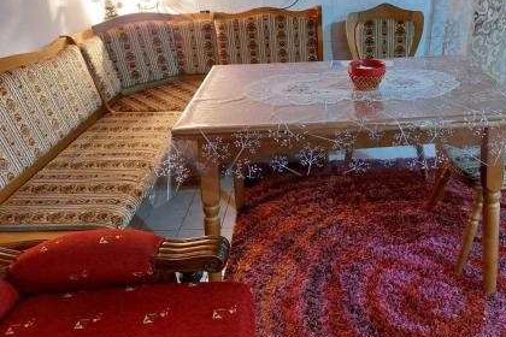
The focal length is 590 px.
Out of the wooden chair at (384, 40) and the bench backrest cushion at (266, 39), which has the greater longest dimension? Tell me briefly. That would be the wooden chair.
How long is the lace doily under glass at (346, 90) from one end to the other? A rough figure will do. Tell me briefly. Looks like 0.8 metres.
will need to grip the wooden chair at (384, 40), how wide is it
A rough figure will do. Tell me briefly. It's about 0.4 metres across.
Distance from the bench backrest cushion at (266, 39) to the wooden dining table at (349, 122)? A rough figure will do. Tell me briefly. roughly 1.5 metres
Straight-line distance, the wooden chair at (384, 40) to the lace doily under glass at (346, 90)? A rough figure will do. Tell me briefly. Close to 1.2 metres.
